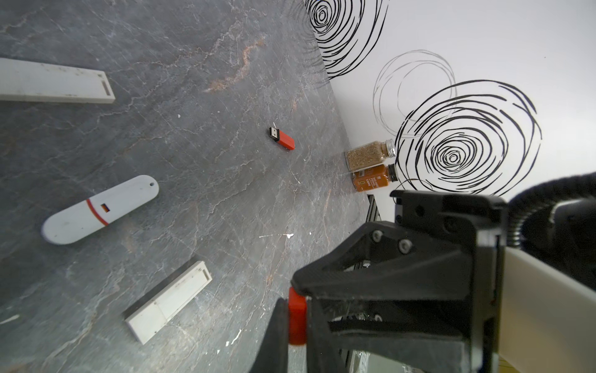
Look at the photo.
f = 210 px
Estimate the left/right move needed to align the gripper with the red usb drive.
Left: 1.9 cm
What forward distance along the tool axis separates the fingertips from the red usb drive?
Approx. 23.8 cm
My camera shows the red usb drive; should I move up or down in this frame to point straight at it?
Up
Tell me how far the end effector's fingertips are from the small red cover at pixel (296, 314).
Approx. 0.9 cm
